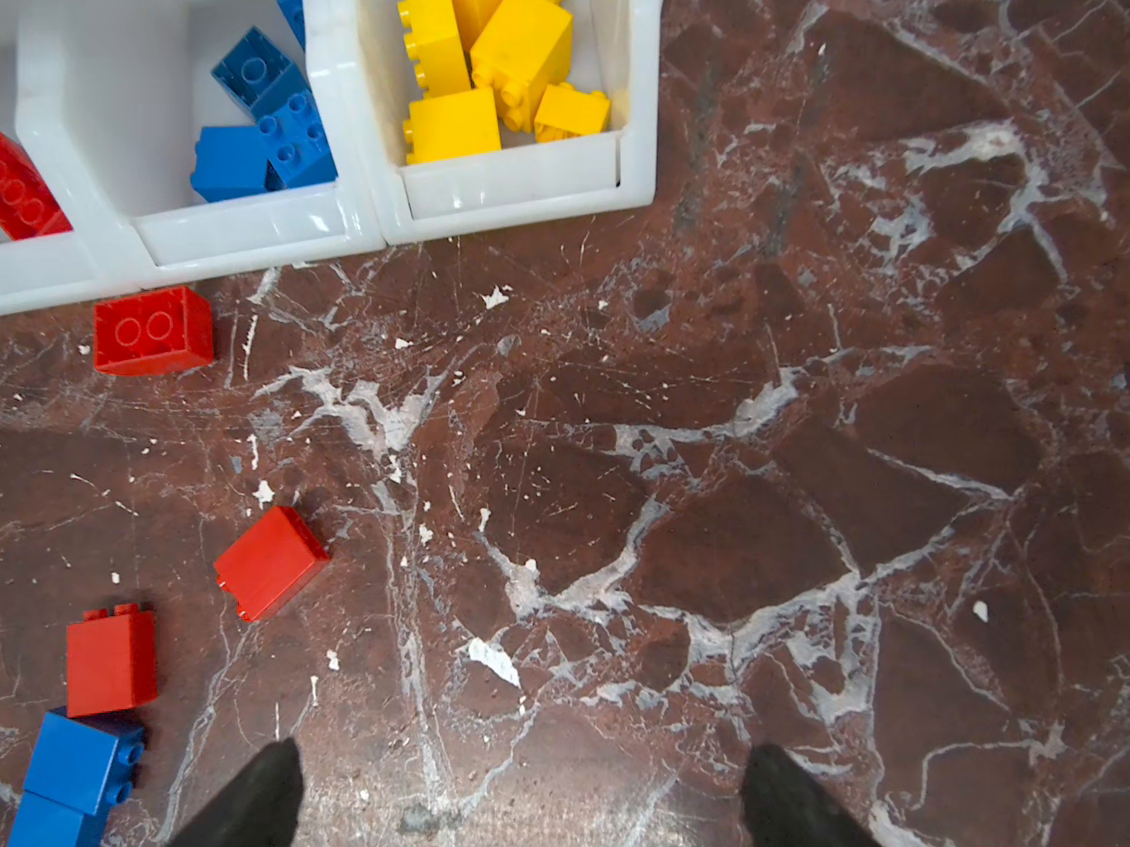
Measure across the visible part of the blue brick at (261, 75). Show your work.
Real span ≈ 3.3 cm
Edge pixels: (236, 102), (283, 54)
Apparent span = sqrt((283 - 236)^2 + (102 - 54)^2) = 67 px
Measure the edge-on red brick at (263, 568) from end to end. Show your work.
Real span ≈ 4.2 cm
Edge pixels: (233, 596), (307, 529)
Apparent span = sqrt((307 - 233)^2 + (596 - 529)^2) = 100 px
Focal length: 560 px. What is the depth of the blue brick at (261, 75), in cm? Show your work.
Depth = focal length * real span / apparent span = 560 * 3.3 / 67 = 27.6 cm
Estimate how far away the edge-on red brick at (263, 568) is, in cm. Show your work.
Depth = focal length * real span / apparent span = 560 * 4.2 / 100 = 23.5 cm
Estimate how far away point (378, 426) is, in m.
0.269
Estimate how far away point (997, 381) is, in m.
0.241
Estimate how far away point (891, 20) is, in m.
0.270
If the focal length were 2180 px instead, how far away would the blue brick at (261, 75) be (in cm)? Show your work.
Depth = focal length * real span / apparent span = 2180 * 3.3 / 67 = 107.4 cm
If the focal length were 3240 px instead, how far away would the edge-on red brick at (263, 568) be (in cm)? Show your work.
Depth = focal length * real span / apparent span = 3240 * 4.2 / 100 = 136.1 cm
